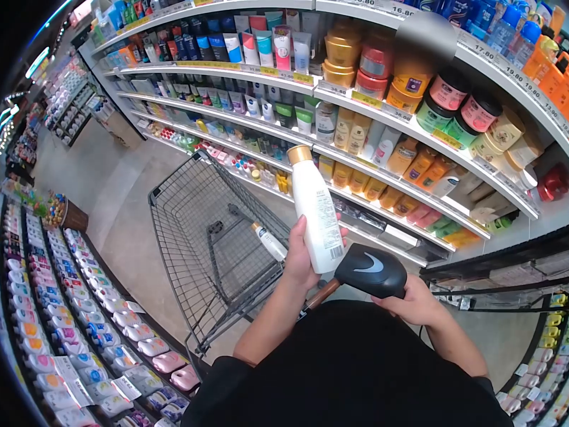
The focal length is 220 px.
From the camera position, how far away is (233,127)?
3.812 feet

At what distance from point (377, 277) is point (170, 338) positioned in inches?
66.69

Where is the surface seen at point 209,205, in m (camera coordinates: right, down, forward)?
(-0.412, -0.046, 1.148)

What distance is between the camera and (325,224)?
362 mm

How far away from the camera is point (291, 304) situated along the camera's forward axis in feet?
1.19

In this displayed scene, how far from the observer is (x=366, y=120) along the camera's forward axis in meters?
0.62

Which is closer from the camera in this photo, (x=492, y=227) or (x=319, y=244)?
(x=319, y=244)

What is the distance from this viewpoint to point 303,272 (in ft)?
1.21

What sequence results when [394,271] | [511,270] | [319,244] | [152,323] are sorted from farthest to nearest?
[152,323], [511,270], [319,244], [394,271]

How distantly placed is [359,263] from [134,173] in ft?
7.71

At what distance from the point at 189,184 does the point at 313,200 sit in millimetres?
885

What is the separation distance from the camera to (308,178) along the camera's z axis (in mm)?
369

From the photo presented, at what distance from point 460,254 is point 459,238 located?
94 millimetres

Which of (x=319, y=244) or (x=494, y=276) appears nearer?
(x=319, y=244)

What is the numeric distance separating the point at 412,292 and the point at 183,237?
3.381 feet

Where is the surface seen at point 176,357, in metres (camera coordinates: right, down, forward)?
(-0.762, 0.928, 1.086)

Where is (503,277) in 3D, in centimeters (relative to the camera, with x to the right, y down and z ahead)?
(90.8, 26.5, 53.0)

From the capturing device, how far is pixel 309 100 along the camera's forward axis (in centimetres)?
72.0

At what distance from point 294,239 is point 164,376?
49.64 inches

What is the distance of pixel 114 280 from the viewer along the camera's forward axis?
4.802 feet

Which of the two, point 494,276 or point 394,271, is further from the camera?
point 494,276

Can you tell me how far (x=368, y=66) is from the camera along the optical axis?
1.436ft

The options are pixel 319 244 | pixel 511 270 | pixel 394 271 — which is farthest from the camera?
pixel 511 270
